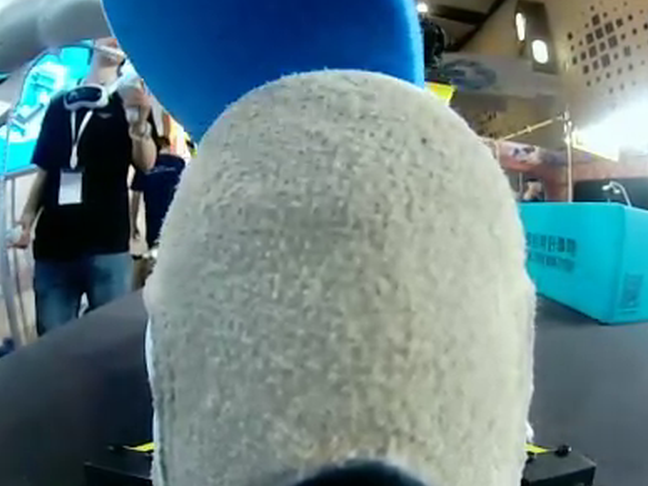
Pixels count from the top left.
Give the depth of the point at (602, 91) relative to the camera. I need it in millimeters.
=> 4020 mm
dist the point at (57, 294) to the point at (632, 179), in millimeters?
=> 6775 mm
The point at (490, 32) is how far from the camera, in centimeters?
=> 524.3 cm
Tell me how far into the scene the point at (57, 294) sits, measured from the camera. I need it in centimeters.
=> 93.2 cm
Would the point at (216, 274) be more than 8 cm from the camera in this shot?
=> no
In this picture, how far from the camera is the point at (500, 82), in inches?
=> 215.9 in
